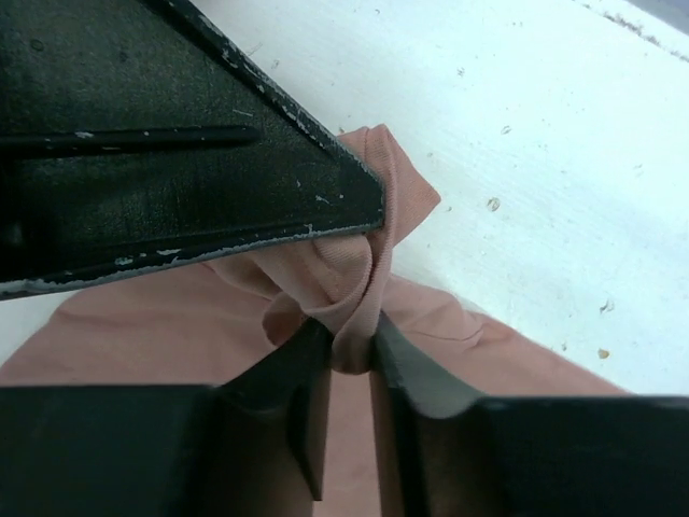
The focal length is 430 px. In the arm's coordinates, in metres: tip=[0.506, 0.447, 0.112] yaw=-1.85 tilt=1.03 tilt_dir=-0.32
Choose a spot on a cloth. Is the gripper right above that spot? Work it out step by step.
Cloth: at (199, 322)
Spot straight below the gripper: (349, 316)
Gap right in the image ~ -0.073 m
Gap up in the image ~ -0.001 m
Image right, in the arm's axes = (cos(yaw), sin(yaw)) = (cos(-1.85), sin(-1.85)) = (-0.276, -0.961)
Image up, in the arm's axes = (-sin(yaw), cos(yaw)) = (0.961, -0.276)
Move = gap right * image right + gap up * image up = -0.073 * (-0.276, -0.961) + (-0.001) * (0.961, -0.276) = (0.019, 0.070) m
Goal = tip + move = (0.506, 0.447) + (0.019, 0.070) = (0.525, 0.517) m
Distance to move = sqrt(0.019**2 + 0.070**2) = 0.073 m
Lined up (within 0.02 m)? 0.073 >= 0.02, so no
